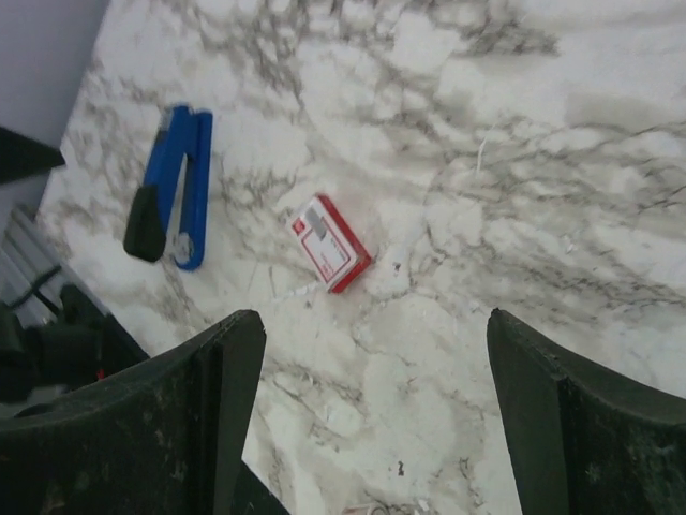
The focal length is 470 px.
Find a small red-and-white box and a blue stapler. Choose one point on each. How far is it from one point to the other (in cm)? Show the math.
Small red-and-white box: at (331, 246), depth ≈ 33.8 cm
Blue stapler: at (187, 126), depth ≈ 42.1 cm
Gap across the image ≈ 18.1 cm
Depth gap = 42.1 − 33.8 = 8.3 cm
Total distance = √(gap across the image² + depth gap²) = √(18.1² + 8.3²) = 19.9 cm
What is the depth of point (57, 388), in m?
0.464
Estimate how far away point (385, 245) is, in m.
0.333
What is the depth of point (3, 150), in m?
0.276
